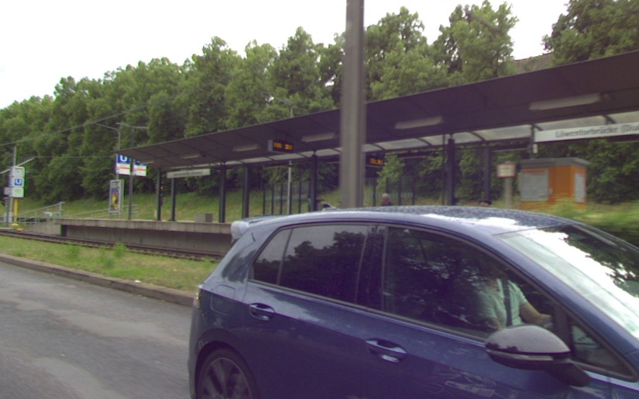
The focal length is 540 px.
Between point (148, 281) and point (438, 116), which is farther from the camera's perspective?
point (438, 116)

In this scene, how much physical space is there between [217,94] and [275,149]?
4270 centimetres

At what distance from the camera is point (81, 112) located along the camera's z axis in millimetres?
77701

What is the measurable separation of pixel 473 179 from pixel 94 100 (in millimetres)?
60800

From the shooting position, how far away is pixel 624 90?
35.5ft

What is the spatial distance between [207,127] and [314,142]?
1725 inches

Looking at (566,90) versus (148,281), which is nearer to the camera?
(148,281)

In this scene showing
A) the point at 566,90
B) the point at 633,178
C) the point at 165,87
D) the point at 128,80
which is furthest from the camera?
the point at 128,80

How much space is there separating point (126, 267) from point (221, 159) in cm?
1145

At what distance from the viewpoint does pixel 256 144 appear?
2010 centimetres

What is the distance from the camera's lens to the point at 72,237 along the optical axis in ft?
105

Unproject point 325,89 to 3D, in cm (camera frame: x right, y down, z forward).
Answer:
(67, -1006, 5061)

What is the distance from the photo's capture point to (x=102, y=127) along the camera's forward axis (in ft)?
245

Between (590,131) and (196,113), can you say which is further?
(196,113)

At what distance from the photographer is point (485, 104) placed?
12653 millimetres

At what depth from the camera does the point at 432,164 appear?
3951cm

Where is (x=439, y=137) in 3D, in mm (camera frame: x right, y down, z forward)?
(3538, -1772, 15446)

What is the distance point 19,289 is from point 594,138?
44.2 ft

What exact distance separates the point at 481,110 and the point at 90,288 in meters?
9.66

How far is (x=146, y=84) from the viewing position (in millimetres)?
71187

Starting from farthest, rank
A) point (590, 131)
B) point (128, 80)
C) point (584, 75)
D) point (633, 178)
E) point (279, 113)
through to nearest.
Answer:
1. point (128, 80)
2. point (279, 113)
3. point (633, 178)
4. point (590, 131)
5. point (584, 75)

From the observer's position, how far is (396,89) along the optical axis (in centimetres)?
4116

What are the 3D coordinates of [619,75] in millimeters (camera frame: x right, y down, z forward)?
(6132, -2457, 10382)
